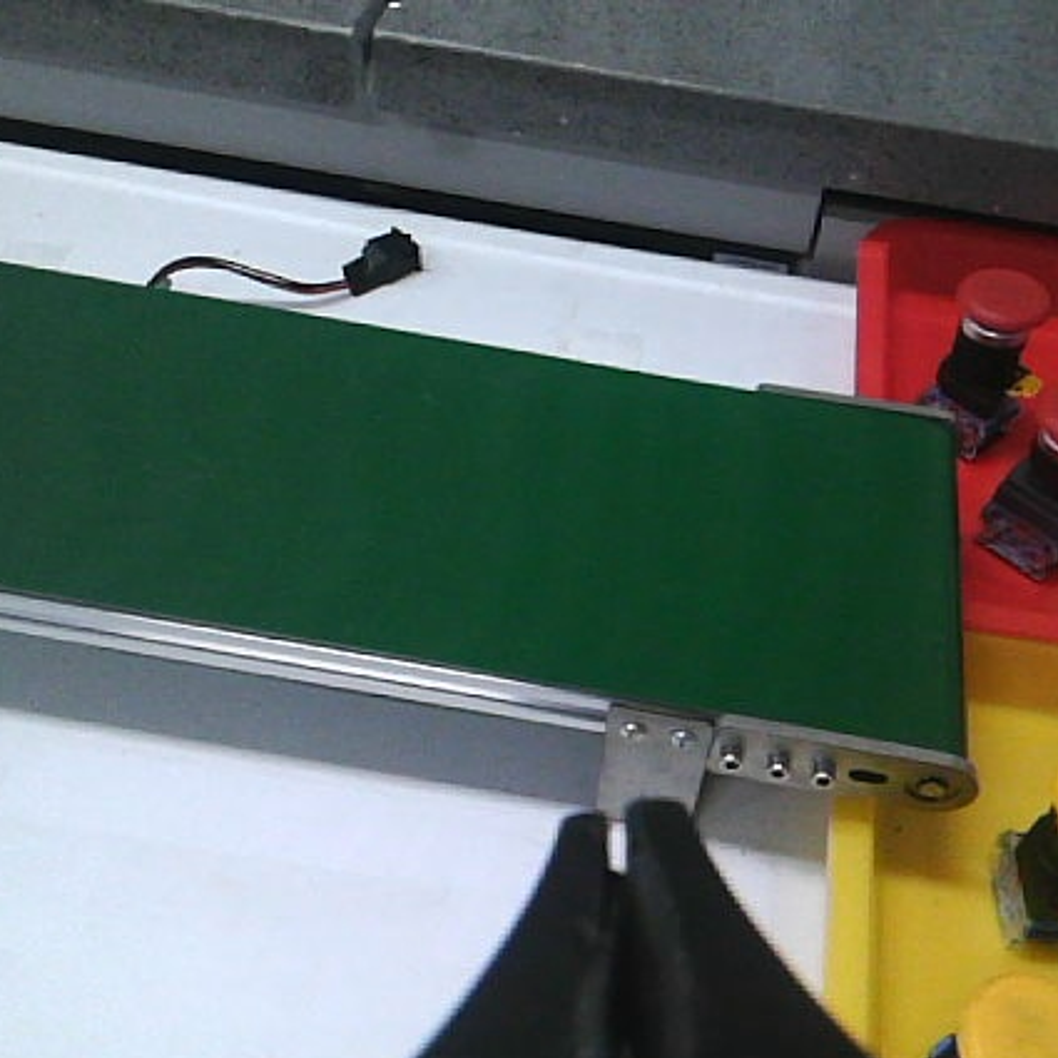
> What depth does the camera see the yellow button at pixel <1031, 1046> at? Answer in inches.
The depth is 12.2in.
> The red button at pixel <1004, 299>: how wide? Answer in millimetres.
Around 36mm, I'd say.
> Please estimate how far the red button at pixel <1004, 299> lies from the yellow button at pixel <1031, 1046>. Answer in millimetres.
Estimated: 303mm.
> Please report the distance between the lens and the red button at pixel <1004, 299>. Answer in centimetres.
Looks like 50.1cm.
